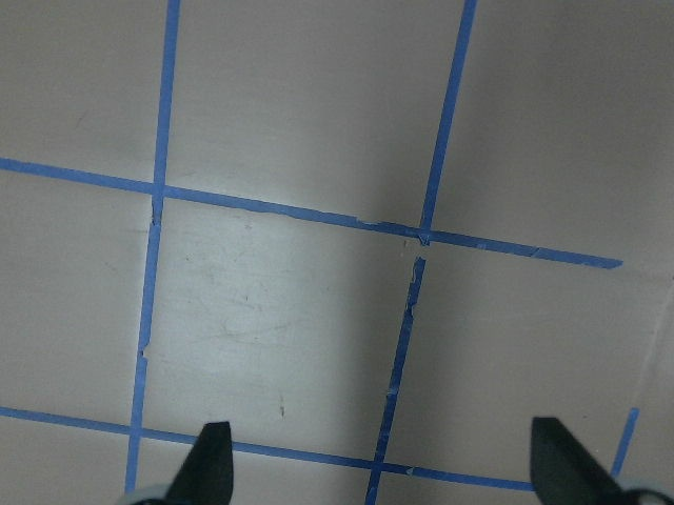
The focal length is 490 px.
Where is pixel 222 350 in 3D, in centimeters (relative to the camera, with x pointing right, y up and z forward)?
(-11.0, -9.1, 46.1)

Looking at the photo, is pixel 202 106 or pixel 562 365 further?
pixel 562 365

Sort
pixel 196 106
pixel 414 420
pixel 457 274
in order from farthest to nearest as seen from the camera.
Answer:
pixel 414 420, pixel 457 274, pixel 196 106

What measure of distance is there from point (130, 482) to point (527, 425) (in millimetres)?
400

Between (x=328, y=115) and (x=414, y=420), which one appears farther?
(x=414, y=420)

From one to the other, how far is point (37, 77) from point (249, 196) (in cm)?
20.0

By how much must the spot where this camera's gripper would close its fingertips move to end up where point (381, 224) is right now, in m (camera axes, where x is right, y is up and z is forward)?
(0.025, 0.084, 0.278)

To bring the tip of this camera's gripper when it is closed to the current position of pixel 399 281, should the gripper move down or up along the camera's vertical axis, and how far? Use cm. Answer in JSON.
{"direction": "up", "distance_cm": 3.3}

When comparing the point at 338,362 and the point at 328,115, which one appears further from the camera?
the point at 338,362

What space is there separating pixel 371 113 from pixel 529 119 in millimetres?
137

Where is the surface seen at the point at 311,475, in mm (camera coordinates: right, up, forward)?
(-29, -221, 490)

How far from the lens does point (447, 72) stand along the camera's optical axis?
16.24 inches

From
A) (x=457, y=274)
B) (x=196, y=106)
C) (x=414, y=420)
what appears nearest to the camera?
(x=196, y=106)

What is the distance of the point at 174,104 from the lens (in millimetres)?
414

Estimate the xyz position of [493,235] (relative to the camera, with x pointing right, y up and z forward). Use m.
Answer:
(0.139, 0.018, 0.442)

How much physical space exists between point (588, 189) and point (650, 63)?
0.115 metres

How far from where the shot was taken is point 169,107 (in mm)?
415

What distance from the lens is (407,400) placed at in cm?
47.5

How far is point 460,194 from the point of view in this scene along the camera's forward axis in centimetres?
43.4

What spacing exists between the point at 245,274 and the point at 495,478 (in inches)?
12.77

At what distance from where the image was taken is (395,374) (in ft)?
1.537

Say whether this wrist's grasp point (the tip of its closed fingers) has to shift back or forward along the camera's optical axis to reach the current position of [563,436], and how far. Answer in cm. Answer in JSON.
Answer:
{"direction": "back", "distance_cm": 3.0}

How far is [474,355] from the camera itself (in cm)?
46.6

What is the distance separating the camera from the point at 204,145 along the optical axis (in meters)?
0.422

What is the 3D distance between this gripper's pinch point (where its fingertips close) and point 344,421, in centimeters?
33.5

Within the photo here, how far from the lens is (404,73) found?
41.2 centimetres

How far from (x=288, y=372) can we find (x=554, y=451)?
359mm
